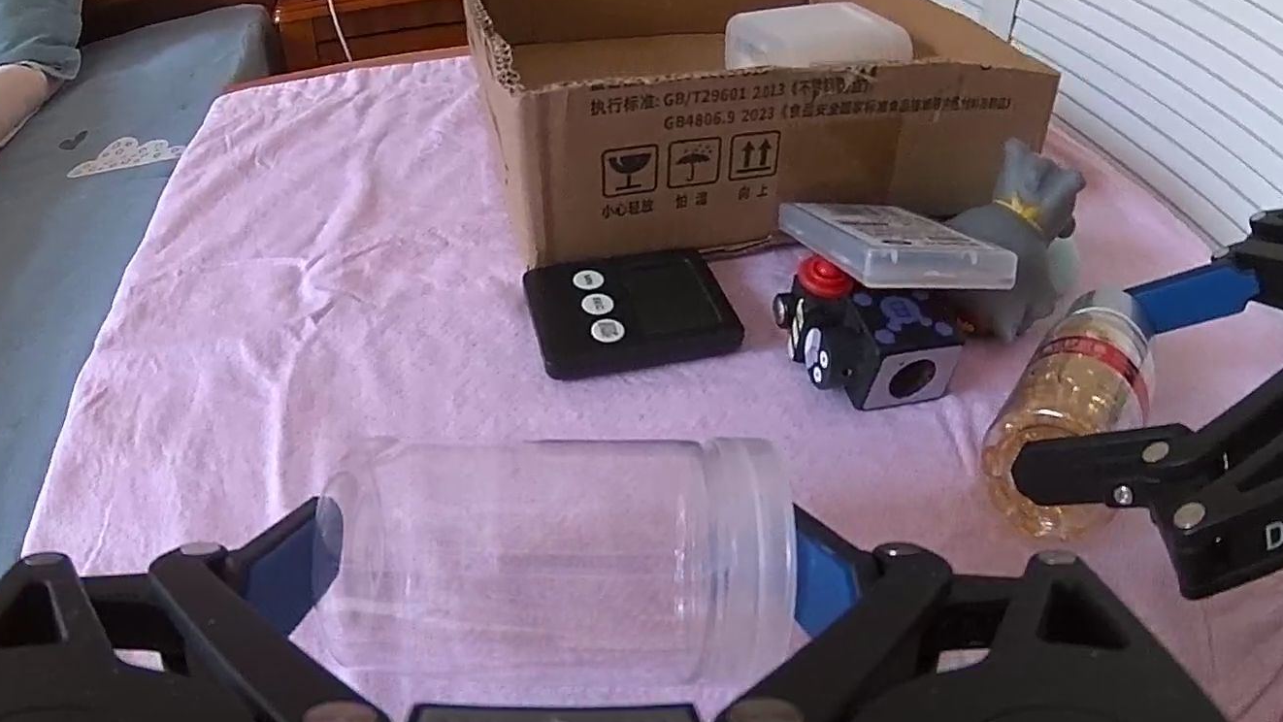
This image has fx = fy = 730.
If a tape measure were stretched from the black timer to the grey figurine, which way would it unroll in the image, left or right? right
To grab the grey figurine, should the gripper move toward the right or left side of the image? right
